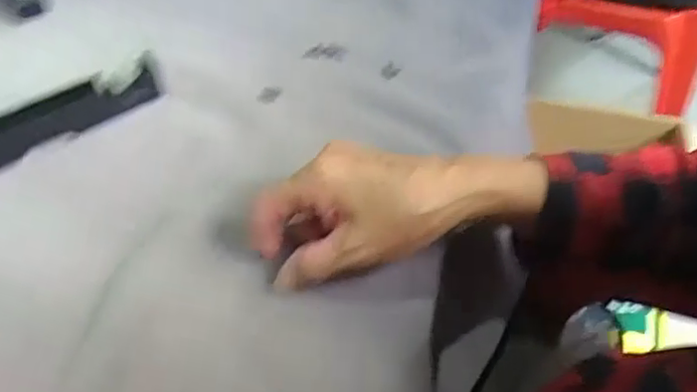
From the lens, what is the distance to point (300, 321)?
1.178ft

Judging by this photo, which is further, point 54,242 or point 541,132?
point 541,132

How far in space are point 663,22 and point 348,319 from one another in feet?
2.825

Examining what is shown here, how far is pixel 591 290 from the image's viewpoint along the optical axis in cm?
42.6

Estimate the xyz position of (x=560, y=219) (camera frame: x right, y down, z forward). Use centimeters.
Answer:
(12.8, 1.4, 37.2)

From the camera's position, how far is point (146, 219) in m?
0.409

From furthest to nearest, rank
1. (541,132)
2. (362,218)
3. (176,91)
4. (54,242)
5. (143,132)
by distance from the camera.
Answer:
(541,132) > (176,91) > (143,132) > (54,242) > (362,218)

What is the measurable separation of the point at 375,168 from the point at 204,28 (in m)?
0.257

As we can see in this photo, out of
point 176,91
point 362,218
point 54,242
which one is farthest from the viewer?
point 176,91

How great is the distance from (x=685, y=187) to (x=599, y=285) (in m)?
0.094

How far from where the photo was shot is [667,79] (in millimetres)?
1059

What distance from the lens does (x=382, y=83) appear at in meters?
0.504

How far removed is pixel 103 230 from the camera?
0.407 metres

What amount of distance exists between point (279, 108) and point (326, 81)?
0.154 ft

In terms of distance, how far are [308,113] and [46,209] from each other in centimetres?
19.8

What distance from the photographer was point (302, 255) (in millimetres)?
359

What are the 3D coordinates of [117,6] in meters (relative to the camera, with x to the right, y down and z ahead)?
(-0.209, -0.171, 0.551)

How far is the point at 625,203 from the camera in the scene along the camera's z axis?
36.2 centimetres

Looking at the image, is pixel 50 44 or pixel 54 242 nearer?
pixel 54 242

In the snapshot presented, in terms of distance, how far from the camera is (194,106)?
48.8 cm

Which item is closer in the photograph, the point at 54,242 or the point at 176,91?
the point at 54,242

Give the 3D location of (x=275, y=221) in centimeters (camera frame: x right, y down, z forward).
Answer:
(-4.4, 1.5, 36.9)
